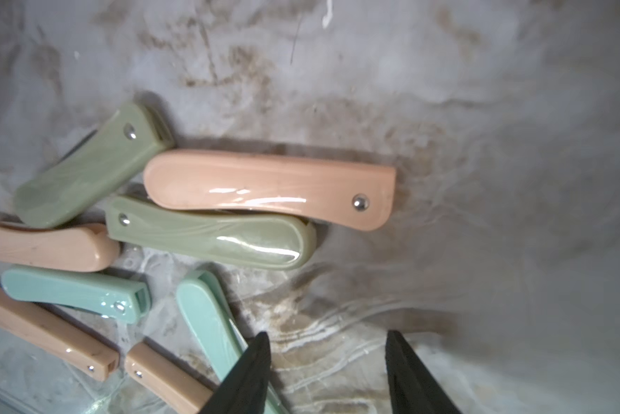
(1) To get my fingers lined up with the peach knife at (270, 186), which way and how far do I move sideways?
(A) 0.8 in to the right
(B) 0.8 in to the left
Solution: B
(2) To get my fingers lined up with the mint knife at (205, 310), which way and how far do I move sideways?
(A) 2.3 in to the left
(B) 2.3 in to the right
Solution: A
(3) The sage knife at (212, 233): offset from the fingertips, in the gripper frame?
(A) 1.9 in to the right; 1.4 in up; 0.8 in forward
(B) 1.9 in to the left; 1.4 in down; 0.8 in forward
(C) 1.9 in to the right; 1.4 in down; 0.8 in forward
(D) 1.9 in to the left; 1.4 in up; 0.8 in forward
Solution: D
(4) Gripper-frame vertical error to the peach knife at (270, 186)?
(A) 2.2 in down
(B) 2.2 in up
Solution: B
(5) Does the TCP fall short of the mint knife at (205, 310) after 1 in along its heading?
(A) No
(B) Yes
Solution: A
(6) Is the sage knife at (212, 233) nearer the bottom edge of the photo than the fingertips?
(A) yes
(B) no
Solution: B
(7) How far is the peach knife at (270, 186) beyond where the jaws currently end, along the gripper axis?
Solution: 0.7 in
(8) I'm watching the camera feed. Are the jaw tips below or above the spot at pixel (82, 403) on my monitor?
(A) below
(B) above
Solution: B
